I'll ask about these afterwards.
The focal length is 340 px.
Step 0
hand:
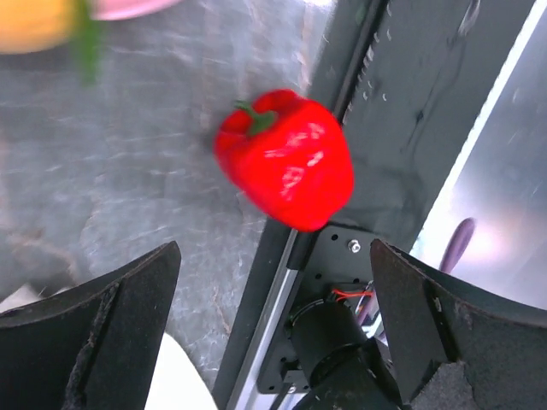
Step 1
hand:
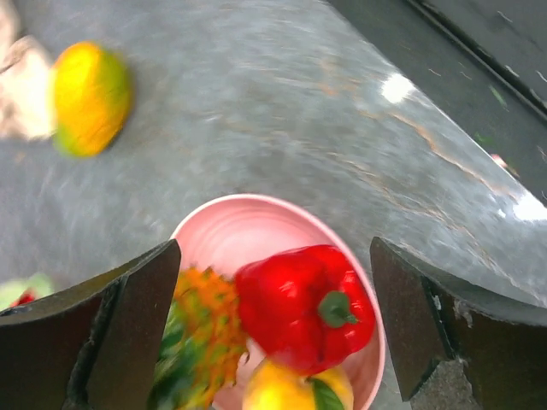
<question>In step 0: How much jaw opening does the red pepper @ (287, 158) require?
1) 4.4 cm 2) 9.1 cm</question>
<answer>2)</answer>
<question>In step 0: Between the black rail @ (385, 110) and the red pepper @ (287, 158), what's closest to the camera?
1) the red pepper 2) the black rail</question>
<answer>1)</answer>
